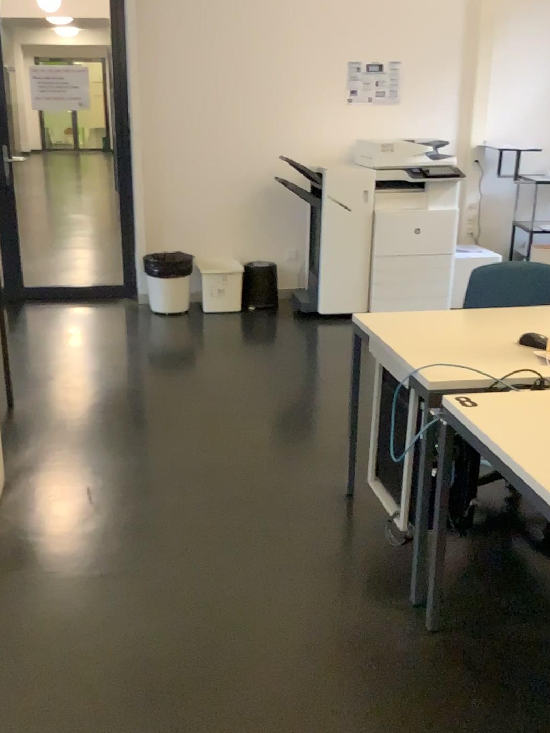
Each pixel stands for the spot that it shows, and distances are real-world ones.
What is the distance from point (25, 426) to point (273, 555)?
1608mm

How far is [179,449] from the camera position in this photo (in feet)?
12.1

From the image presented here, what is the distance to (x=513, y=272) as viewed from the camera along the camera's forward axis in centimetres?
329

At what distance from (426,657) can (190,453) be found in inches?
63.0

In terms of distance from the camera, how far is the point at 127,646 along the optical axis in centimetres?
235

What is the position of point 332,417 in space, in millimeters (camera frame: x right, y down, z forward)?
(282, 255, 4154)

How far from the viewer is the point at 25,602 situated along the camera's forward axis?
2.54 metres

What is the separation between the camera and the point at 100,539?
2.92 m

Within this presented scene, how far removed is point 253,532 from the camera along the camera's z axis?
9.86ft

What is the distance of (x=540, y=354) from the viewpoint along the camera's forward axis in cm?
261

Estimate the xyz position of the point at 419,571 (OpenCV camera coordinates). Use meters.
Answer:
(0.42, 0.60, 2.47)

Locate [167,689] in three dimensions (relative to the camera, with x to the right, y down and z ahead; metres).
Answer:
(-0.28, 0.85, 2.18)

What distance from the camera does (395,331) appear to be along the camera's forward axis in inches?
112

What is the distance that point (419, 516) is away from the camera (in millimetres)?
2473

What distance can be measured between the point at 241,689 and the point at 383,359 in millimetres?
1080
